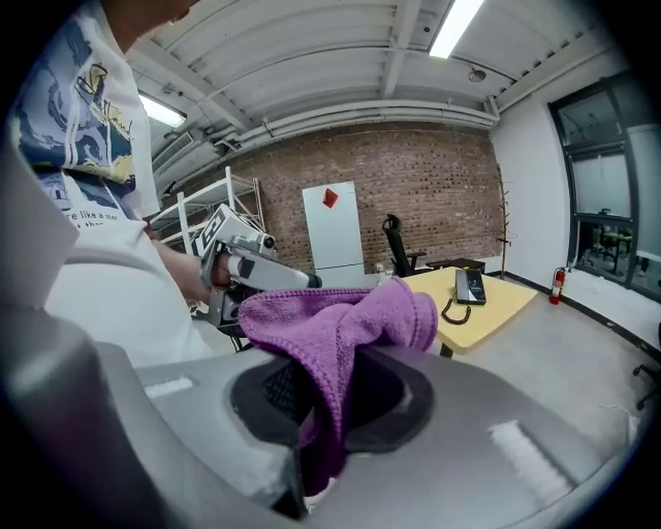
lens-to-surface at x=368, y=277 distance: 2.12 m
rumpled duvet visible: no
the surface at x=399, y=185 observed depth: 1.83 m
